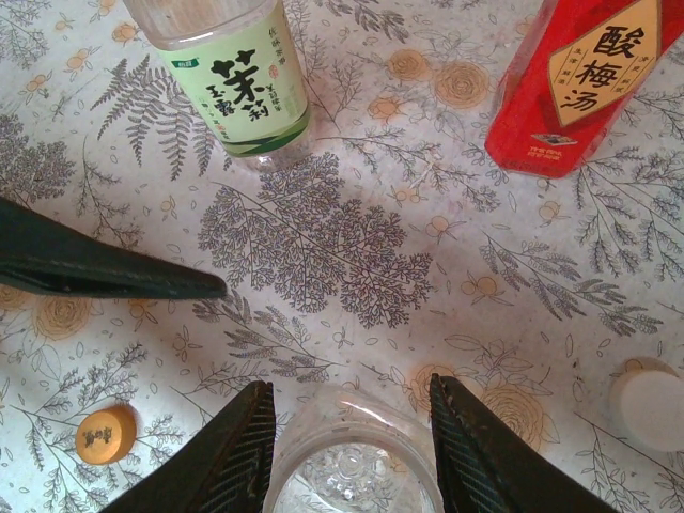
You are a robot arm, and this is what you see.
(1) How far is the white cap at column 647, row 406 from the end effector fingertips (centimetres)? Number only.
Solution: 19.7
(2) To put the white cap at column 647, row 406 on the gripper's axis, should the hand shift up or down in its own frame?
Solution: down
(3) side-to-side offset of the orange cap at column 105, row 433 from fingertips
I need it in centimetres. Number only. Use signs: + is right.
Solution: -13.7
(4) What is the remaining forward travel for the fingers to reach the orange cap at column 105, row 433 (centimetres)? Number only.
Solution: 9.2
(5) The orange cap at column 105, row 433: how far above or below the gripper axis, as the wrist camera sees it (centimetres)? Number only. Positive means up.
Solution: -12.0
